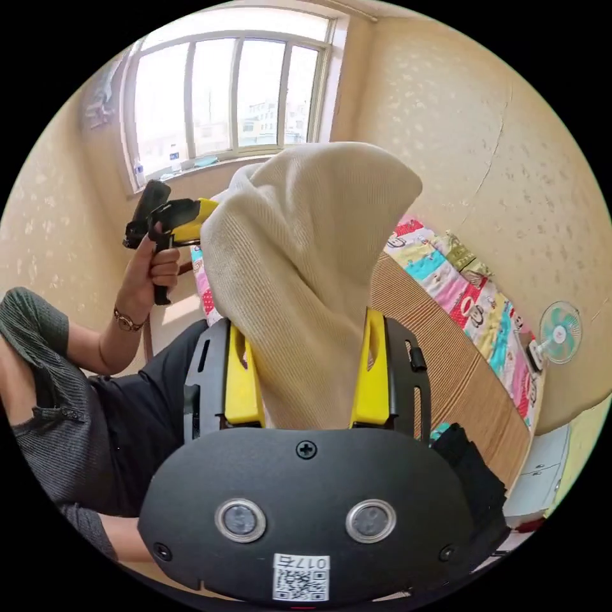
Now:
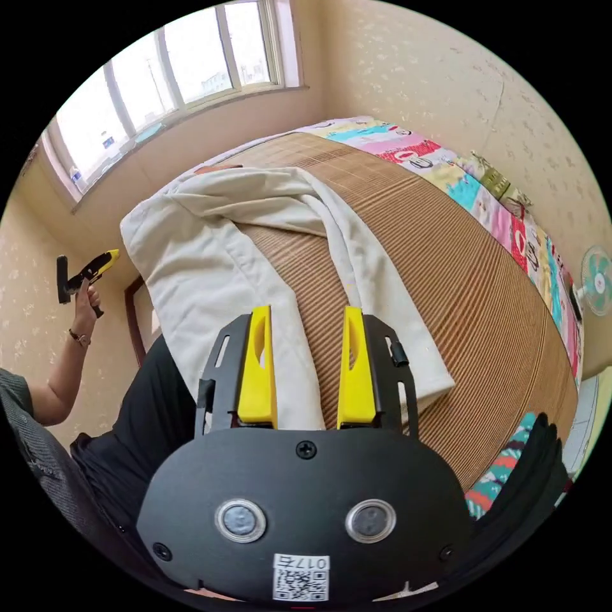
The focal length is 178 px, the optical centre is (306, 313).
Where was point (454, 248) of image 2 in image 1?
[393, 308]
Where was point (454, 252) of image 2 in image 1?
[392, 310]
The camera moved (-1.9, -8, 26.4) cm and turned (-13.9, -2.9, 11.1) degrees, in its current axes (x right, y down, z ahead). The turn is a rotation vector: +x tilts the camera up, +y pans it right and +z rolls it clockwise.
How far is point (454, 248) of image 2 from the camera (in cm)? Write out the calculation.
In image 1: (393, 308)
Lens distortion: too large to triangulate
Depth ≈ 33.2 cm
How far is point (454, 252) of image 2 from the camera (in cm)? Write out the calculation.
In image 1: (392, 310)
Lens distortion: too large to triangulate
Depth ≈ 32.7 cm
